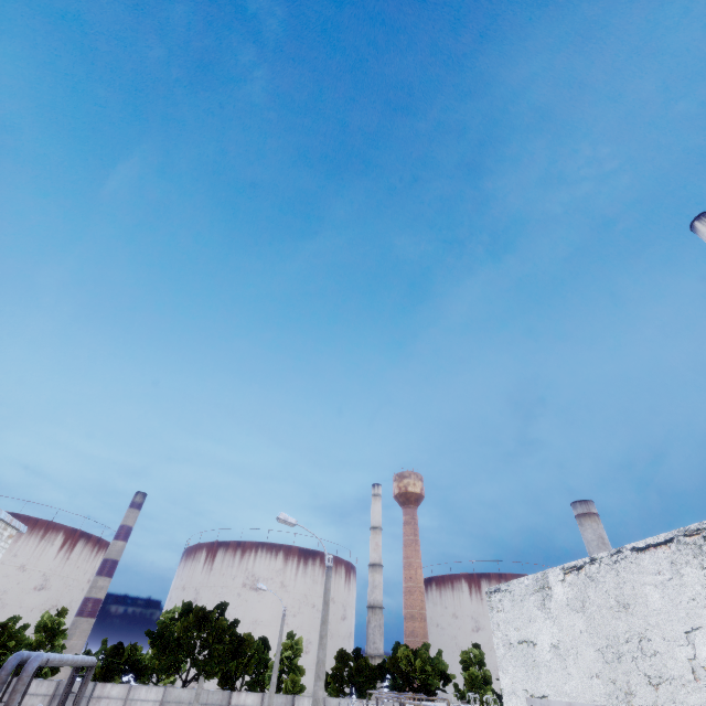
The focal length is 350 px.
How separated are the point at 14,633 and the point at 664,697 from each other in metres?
54.3

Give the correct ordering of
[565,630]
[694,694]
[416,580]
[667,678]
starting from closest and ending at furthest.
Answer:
[694,694]
[667,678]
[565,630]
[416,580]

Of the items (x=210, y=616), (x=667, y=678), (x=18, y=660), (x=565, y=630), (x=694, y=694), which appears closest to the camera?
(x=694, y=694)

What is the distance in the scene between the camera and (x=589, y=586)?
353 inches

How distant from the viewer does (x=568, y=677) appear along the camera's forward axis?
9.02 meters

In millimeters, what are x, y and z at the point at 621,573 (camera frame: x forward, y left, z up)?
(8266, -6290, -5153)

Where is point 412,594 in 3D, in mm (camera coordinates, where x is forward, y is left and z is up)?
(70125, -11724, -47882)

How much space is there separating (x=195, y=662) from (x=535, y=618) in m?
37.5

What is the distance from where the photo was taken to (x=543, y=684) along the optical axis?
9711 millimetres

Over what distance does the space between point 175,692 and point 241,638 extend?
6746 mm

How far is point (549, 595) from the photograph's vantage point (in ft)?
33.2

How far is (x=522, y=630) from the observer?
1083 centimetres

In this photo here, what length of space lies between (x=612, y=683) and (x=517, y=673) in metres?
3.60

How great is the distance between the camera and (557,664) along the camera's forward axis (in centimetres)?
941

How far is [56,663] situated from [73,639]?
250 ft

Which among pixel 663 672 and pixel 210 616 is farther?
pixel 210 616

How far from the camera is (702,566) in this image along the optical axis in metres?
6.81

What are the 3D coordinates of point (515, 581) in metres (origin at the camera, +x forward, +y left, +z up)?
(11.52, -5.31, -7.47)

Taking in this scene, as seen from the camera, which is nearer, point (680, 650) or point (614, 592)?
point (680, 650)

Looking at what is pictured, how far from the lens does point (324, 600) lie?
1332cm

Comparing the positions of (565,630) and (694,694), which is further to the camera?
(565,630)

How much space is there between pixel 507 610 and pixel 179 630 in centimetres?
3614

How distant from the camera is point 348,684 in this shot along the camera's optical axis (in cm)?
3638
